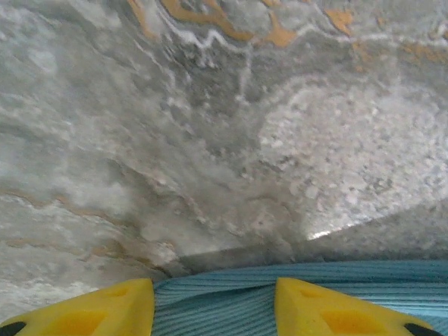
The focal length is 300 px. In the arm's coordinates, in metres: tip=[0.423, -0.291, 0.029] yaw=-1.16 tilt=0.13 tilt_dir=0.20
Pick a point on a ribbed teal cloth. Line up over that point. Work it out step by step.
Ribbed teal cloth: pixel (217, 330)
Going straight down, the gripper lands at: (213, 289)
Error right in the image ≈ 0.001 m
Error up in the image ≈ -0.015 m
Image right, in the arm's axes = (cos(yaw), sin(yaw)) = (cos(-1.16), sin(-1.16)) = (0.399, -0.917)
Image up, in the arm's axes = (-sin(yaw), cos(yaw)) = (0.917, 0.399)
Move = error right × image right + error up × image up = 0.001 × (0.399, -0.917) + (-0.015) × (0.917, 0.399) = (-0.013, -0.007) m
New position = tip + move = (0.423, -0.291) + (-0.013, -0.007) = (0.410, -0.298) m
Distance to move = √((-0.013)² + (-0.007)²) = 0.015 m
Lined up to begin with (within 0.02 m)? 0.015 < 0.02, so yes
